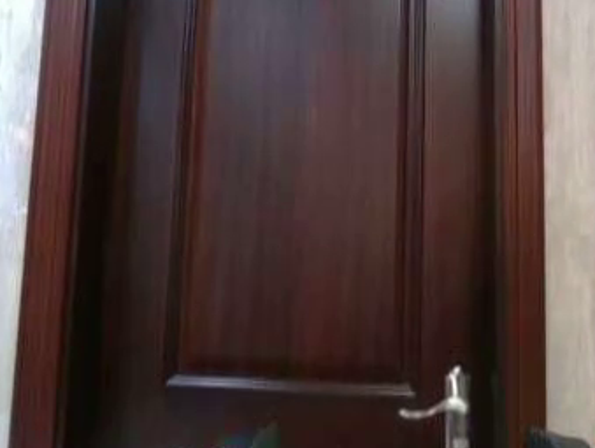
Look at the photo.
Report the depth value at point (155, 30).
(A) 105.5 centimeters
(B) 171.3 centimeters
(A) 105.5 centimeters
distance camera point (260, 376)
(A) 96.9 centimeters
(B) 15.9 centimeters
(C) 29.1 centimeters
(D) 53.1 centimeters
(A) 96.9 centimeters
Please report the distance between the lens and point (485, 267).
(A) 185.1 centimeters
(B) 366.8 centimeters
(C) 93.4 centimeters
(C) 93.4 centimeters
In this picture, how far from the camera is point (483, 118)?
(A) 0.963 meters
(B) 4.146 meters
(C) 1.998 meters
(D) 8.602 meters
(A) 0.963 meters
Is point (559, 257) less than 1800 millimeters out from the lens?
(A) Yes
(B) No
(A) Yes
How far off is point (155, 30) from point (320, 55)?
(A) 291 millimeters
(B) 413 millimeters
(A) 291 millimeters
